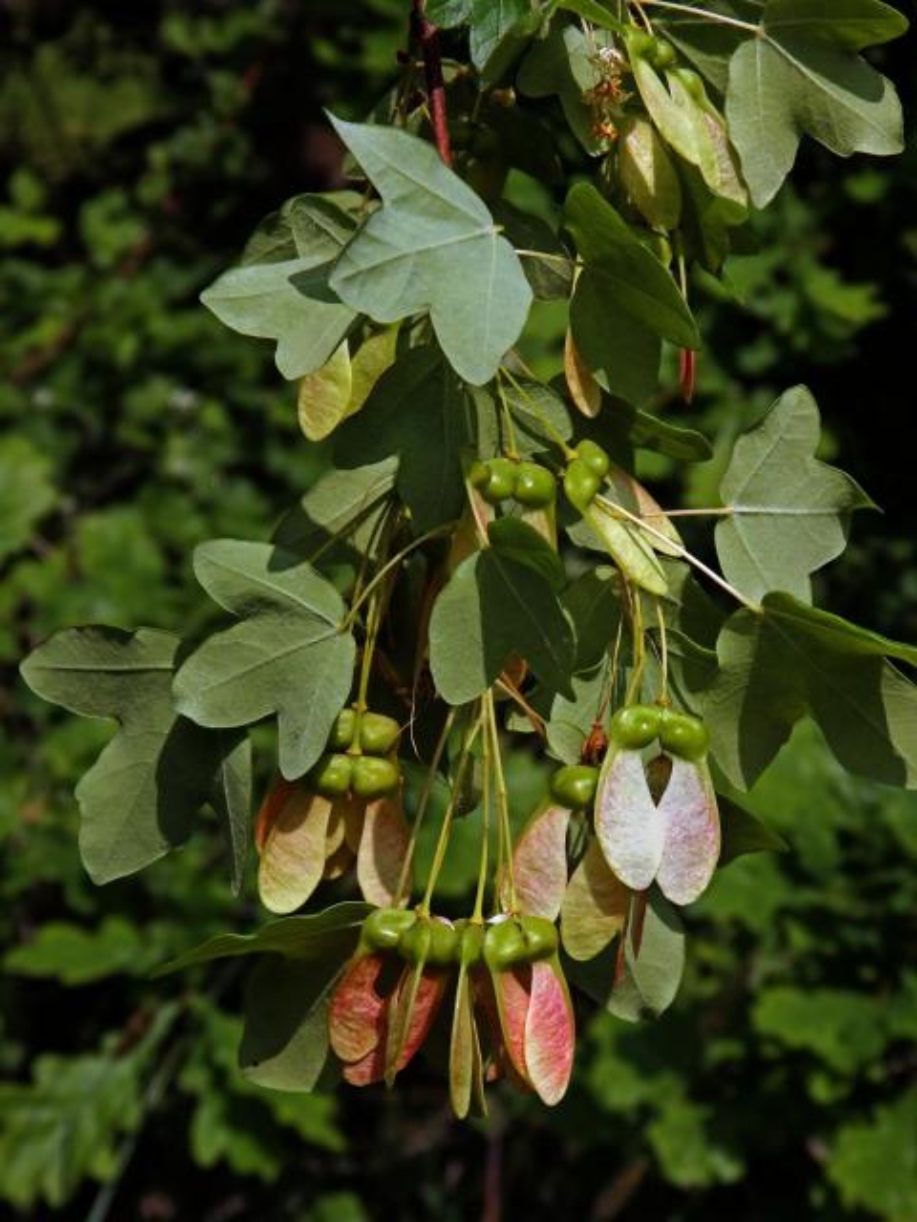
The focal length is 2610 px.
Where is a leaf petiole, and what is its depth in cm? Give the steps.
Pixel: (681, 552)
Edge pixels: (597, 497), (761, 611)
Size in the image = sqrt((761 - 597)**2 + (611 - 497)**2) = 200 px
Actual size ~ 2.5 cm
Distance = focal length * actual size / size in the image = 2610 * 2.5 / 200 = 32.6 cm
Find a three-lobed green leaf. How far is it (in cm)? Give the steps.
Pixel: (430, 254)
Edge pixels: (339, 119), (497, 365)
Size in the image = sqrt((497 - 339)**2 + (365 - 119)**2) = 292 px
Actual size ~ 3.5 cm
Distance = focal length * actual size / size in the image = 2610 * 3.5 / 292 = 31.3 cm
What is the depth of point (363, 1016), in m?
0.32
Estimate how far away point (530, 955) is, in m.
0.31
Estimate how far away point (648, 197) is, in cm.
33.5
